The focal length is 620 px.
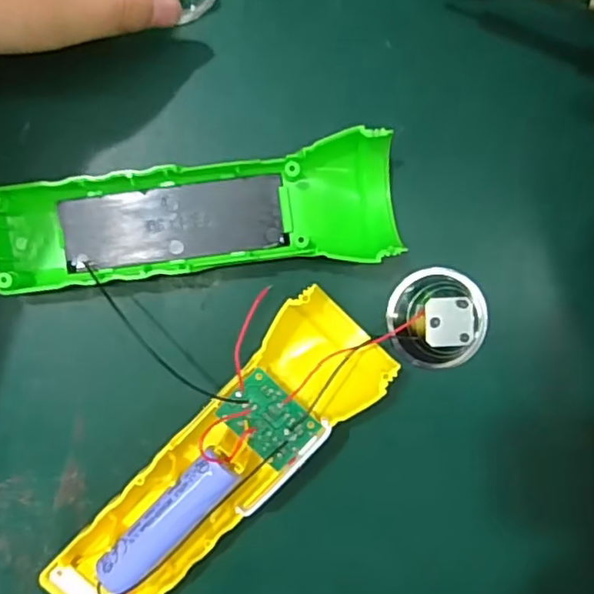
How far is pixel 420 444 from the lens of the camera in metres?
0.272

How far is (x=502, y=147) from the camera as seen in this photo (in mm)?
279

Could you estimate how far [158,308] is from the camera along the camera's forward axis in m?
0.265

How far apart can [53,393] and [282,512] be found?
0.111 meters

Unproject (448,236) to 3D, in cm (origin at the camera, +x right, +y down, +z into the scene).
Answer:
(6.8, -2.7, 27.8)

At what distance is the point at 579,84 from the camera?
0.907 feet

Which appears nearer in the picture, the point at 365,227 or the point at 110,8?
the point at 110,8

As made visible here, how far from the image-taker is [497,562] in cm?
27.4

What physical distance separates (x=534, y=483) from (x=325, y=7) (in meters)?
0.229

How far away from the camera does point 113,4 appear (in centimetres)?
21.8

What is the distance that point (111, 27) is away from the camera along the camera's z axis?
0.223 metres

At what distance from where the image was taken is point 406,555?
27.1 centimetres

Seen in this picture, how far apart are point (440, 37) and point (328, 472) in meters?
0.197

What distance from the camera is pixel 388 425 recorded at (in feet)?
0.895

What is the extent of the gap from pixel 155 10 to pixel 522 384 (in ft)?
0.707

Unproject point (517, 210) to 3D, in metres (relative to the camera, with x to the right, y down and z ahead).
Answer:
(0.099, -0.039, 0.279)

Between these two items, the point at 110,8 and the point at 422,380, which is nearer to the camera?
the point at 110,8

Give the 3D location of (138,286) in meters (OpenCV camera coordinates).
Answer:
(-0.068, -0.004, 0.265)

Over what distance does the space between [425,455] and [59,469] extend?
158 mm

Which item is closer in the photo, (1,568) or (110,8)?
(110,8)

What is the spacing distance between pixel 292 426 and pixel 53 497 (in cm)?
11.0
